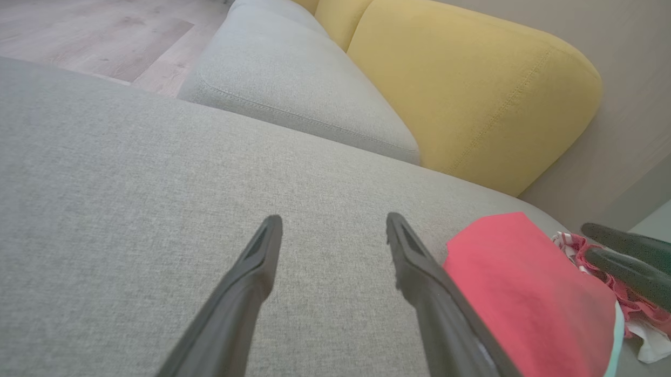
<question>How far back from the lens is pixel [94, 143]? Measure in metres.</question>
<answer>roughly 0.204m</answer>
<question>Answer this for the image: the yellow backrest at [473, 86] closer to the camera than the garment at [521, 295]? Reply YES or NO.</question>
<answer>NO</answer>
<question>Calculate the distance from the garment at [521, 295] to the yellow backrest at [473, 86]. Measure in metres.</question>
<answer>roughly 0.587m</answer>
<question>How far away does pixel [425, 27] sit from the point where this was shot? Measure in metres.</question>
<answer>roughly 0.870m</answer>
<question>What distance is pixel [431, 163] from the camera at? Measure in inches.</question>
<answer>roughly 28.0in</answer>
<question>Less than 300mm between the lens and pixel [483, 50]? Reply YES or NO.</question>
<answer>NO</answer>
